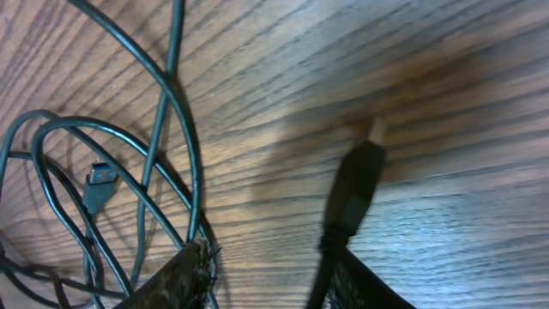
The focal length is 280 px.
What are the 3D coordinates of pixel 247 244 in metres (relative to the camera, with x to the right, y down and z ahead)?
(-0.013, 0.047, 0.143)

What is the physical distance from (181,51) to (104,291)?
19.5 cm

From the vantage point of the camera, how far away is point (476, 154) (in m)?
0.092

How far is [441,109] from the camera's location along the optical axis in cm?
9.1

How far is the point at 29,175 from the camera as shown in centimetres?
19.8

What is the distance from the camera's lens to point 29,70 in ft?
0.523

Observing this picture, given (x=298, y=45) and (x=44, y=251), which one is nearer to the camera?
(x=298, y=45)

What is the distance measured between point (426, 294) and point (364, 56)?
10.1 centimetres

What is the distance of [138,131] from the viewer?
14.4 cm

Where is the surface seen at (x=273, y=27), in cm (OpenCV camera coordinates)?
(0.0, -4.6, 10.2)

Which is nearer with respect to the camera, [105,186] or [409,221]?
[409,221]

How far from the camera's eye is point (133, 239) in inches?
7.03

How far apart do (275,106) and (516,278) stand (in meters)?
0.109

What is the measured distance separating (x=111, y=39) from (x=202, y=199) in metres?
0.089

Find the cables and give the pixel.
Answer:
(196, 175)

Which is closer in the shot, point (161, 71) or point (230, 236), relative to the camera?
point (161, 71)

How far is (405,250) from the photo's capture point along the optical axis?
0.371 ft

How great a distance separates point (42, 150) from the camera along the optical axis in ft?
0.550

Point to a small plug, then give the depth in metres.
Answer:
(101, 175), 0.157 metres
